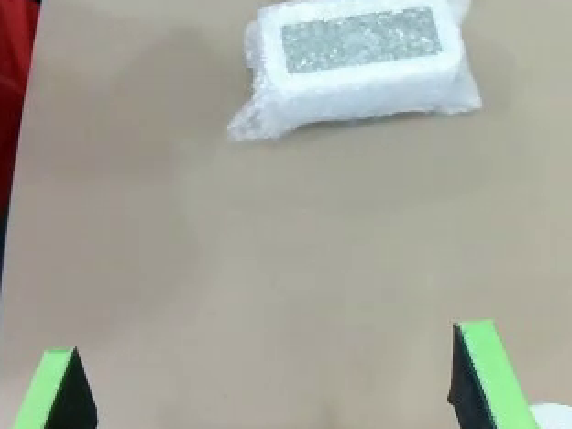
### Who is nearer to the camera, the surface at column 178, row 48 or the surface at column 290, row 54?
The surface at column 290, row 54

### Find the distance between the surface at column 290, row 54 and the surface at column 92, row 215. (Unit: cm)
About 18.7 centimetres

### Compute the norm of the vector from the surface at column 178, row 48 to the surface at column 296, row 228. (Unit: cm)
About 17.8 centimetres

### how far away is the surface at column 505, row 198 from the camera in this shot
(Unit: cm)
About 46.1 centimetres

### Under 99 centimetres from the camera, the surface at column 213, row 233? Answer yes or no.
Yes

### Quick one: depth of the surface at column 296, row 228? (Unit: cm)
About 46.6 centimetres

